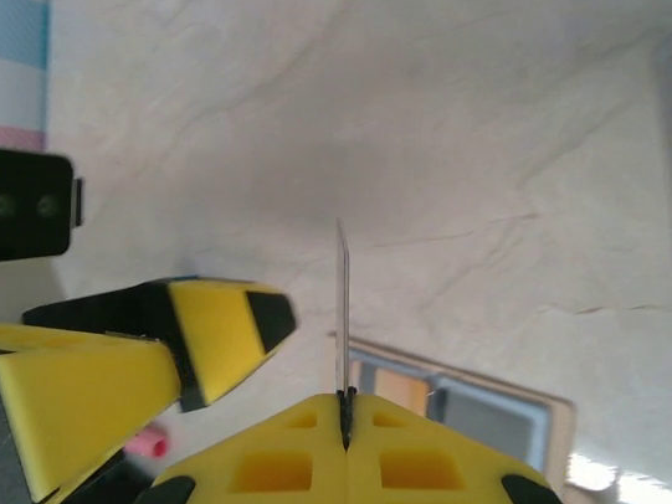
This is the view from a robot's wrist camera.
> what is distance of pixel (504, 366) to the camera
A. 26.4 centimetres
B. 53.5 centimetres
A. 26.4 centimetres
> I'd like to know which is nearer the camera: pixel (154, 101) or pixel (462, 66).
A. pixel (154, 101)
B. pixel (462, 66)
B. pixel (462, 66)
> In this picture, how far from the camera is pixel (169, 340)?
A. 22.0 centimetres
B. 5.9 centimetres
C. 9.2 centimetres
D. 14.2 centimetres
A. 22.0 centimetres
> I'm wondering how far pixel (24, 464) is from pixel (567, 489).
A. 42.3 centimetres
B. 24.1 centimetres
B. 24.1 centimetres
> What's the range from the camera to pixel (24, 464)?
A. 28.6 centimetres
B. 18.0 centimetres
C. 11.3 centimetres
C. 11.3 centimetres
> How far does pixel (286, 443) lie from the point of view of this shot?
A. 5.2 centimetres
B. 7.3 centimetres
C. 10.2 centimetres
B. 7.3 centimetres
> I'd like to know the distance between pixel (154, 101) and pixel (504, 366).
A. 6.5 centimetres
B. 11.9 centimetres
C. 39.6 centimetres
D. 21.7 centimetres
C. 39.6 centimetres
